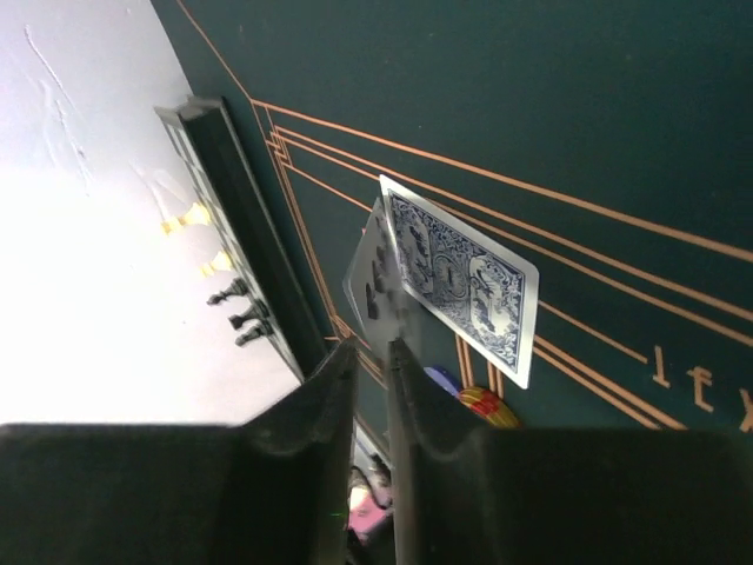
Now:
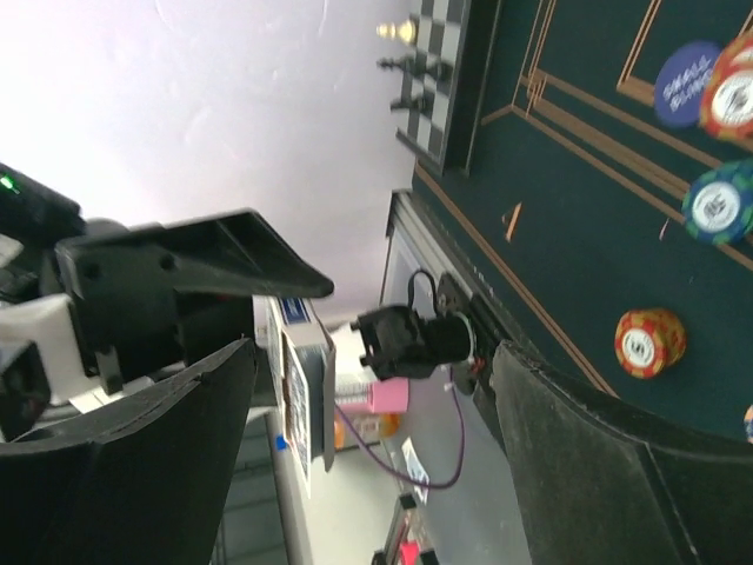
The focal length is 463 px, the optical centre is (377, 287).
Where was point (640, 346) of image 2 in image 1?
out of view
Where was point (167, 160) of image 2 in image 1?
hidden
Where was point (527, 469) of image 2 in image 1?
on the gripper
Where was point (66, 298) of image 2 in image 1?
out of view
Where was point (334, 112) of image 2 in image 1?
[199, 342]
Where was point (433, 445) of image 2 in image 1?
out of view
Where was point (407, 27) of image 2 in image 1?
[221, 257]
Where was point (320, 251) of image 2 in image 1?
hidden
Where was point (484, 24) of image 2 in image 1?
[275, 267]
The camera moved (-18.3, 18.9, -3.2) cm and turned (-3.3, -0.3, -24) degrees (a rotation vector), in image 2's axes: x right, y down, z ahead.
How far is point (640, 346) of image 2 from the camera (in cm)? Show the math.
In image 1: out of view, so can't triangulate
Depth ~ 31.6 cm
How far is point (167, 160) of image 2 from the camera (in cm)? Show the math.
In image 1: hidden, so can't triangulate
Depth ~ 64.1 cm
